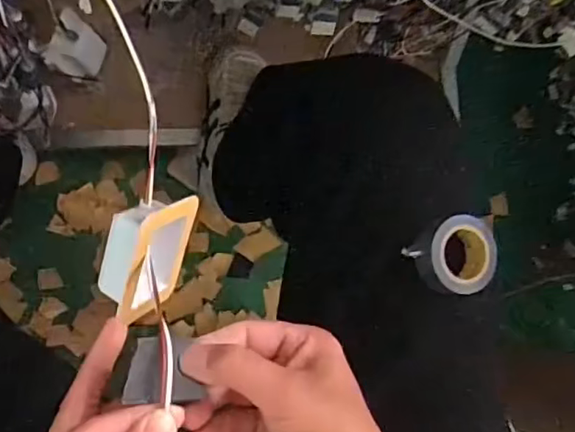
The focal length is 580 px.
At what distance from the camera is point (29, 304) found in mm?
879

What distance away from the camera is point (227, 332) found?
12.22 inches

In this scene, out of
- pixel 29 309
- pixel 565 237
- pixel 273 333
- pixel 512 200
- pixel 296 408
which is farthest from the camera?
pixel 512 200

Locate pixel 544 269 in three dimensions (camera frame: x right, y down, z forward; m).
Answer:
(0.439, 0.092, 1.027)

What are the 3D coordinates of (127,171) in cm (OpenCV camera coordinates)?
(-25.9, -7.1, 92.0)

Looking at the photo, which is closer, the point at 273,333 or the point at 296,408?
the point at 296,408

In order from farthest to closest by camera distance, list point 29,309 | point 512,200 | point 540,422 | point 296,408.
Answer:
point 512,200, point 29,309, point 540,422, point 296,408

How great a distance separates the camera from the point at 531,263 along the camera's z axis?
105.5 cm

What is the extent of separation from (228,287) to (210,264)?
0.160 feet

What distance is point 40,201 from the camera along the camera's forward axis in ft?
2.904

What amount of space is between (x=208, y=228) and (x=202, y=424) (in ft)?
2.180

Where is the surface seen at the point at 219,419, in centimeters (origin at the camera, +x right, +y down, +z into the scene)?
(-3.7, 10.8, 30.7)

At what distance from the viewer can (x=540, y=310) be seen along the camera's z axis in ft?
3.396

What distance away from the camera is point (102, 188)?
91.7 cm

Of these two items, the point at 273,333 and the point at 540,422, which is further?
the point at 540,422

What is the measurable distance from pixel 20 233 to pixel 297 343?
2.321 feet

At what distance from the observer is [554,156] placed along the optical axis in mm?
992

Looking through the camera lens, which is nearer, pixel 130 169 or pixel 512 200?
pixel 130 169

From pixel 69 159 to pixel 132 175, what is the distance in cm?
10.0

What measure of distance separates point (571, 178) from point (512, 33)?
16.47 inches

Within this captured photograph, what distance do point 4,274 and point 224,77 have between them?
0.448 metres

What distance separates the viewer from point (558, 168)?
0.992 m

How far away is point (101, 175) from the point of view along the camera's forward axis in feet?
2.992
